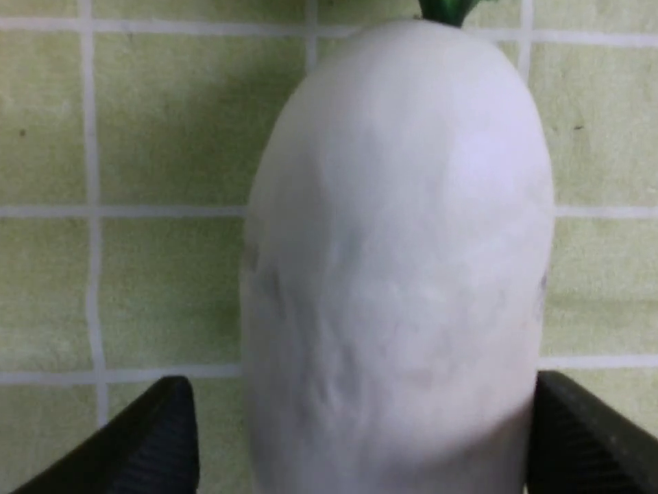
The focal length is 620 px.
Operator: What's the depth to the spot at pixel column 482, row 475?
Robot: 3.9 in
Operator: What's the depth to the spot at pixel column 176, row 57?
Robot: 5.6 in
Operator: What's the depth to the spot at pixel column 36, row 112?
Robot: 5.5 in
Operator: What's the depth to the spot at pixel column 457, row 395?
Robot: 3.7 in
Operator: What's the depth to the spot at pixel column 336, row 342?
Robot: 3.6 in
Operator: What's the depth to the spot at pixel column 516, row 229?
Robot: 3.8 in
